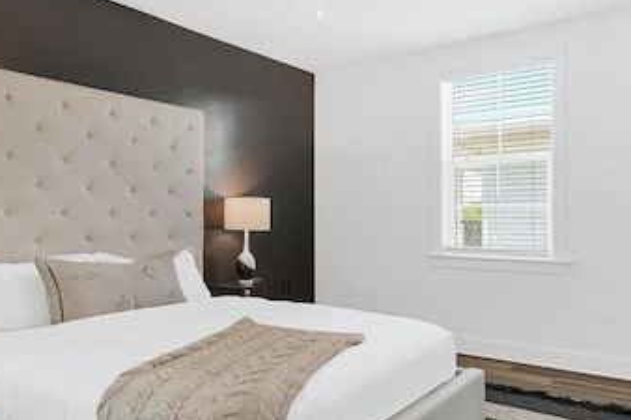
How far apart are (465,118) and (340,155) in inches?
46.1

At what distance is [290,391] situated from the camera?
5.85 ft

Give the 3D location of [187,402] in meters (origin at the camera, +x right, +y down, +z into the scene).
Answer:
(-0.36, 0.54, 1.60)

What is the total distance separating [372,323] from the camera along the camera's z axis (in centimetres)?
286

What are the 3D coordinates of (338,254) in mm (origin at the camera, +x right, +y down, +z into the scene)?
(201, 428, 5621)

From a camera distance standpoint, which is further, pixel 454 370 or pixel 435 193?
pixel 435 193

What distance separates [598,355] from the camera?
4437mm

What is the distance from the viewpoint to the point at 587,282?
4.49 m

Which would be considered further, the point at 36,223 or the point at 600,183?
the point at 600,183

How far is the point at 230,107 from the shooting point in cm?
477

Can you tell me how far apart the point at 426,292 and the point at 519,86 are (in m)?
1.80

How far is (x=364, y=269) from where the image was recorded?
5457 mm

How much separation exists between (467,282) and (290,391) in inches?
135

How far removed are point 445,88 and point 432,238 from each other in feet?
4.14

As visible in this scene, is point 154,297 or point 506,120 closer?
point 154,297

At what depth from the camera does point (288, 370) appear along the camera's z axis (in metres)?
1.96

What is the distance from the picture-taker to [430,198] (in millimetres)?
5144

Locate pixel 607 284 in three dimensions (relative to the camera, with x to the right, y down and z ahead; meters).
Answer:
(2.03, 0.53, 4.42)

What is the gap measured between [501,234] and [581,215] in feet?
1.99

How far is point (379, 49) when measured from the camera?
201 inches

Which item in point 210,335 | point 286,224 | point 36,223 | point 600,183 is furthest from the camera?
point 286,224

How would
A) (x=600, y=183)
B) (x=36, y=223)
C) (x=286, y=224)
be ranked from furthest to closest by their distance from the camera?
(x=286, y=224) → (x=600, y=183) → (x=36, y=223)

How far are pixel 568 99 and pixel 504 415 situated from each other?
2.38 meters
